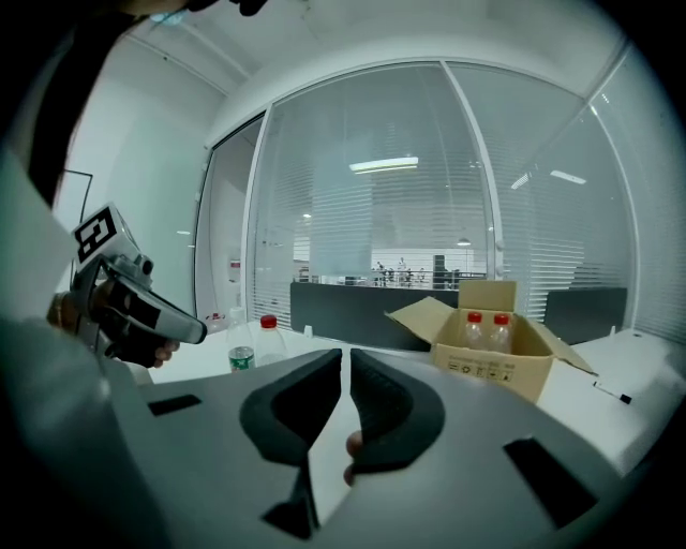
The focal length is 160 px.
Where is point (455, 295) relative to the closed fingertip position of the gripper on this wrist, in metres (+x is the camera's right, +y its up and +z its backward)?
(0.398, -0.041, -0.399)

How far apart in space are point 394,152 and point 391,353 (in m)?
0.859

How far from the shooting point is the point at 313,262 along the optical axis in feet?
2.581

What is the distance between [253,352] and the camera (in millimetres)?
338

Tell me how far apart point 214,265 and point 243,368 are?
6.359 feet

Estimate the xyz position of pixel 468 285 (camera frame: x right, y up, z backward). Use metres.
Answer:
(0.372, -0.051, -0.414)

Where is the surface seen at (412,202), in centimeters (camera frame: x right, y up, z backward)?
(28.0, 27.8, -61.7)

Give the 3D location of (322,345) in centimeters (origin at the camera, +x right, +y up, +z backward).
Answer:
(-9.3, -31.5, -62.0)

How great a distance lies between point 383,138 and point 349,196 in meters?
0.338

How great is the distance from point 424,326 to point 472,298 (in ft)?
0.869

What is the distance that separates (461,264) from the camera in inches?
21.82

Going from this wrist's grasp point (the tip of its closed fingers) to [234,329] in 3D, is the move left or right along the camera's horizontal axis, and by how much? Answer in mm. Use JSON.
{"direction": "left", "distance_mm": 244}

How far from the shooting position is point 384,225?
2.186ft

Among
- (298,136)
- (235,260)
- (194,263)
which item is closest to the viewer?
(298,136)

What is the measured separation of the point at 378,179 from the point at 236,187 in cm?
221.7

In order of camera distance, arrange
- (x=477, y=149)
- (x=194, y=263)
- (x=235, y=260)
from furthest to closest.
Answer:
1. (x=235, y=260)
2. (x=194, y=263)
3. (x=477, y=149)

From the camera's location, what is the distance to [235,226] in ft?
6.341

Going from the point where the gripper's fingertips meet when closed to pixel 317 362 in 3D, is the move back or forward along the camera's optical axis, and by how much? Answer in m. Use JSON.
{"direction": "back", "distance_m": 0.021}

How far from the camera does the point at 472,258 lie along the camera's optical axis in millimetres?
537

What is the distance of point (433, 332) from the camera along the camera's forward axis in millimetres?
263

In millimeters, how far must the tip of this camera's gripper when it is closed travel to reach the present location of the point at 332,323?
596

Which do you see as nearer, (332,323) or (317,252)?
(332,323)

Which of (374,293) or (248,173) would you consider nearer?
(374,293)

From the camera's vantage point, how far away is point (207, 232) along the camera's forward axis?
1558 millimetres

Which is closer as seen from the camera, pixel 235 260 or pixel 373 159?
pixel 373 159

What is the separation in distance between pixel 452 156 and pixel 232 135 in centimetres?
189.0

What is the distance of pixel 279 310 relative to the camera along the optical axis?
839 mm
